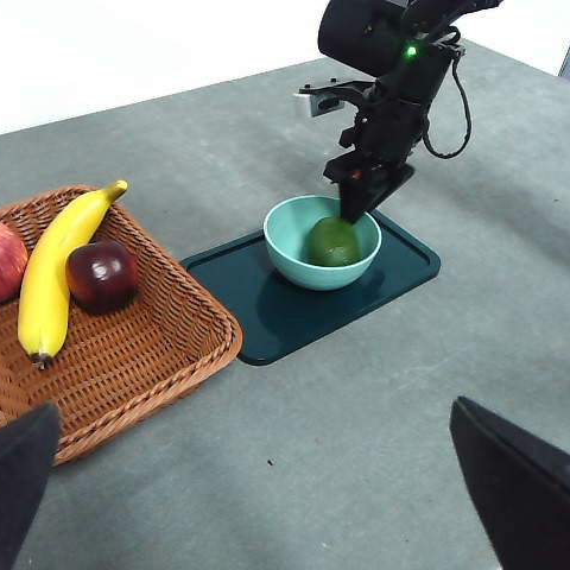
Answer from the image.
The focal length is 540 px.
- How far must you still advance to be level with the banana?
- 13.0 inches
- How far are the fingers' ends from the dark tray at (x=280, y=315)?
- 16.2 inches
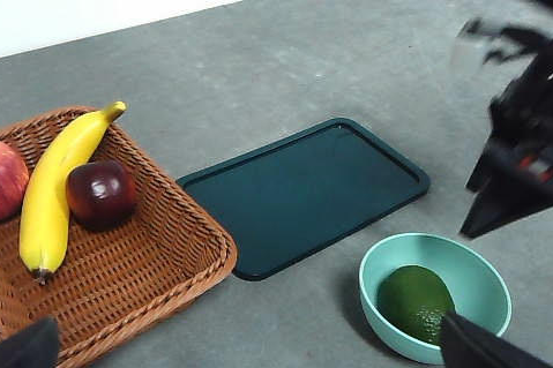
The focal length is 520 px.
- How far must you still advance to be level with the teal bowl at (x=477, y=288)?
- 11.4 inches
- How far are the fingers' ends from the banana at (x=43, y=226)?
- 15.5 inches
